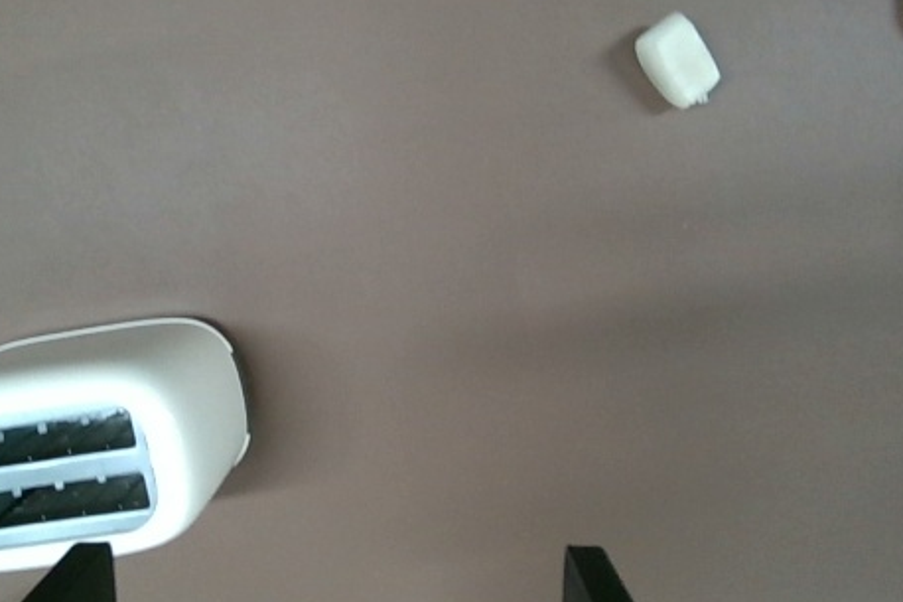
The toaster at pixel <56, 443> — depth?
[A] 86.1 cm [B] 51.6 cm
[B]

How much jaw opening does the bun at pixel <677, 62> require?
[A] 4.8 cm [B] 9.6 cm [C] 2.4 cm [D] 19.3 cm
[A]

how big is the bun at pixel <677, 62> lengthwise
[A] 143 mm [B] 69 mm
[B]

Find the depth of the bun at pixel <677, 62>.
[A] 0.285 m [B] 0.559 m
[B]

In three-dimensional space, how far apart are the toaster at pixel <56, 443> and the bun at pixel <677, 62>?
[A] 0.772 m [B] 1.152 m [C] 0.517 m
[C]

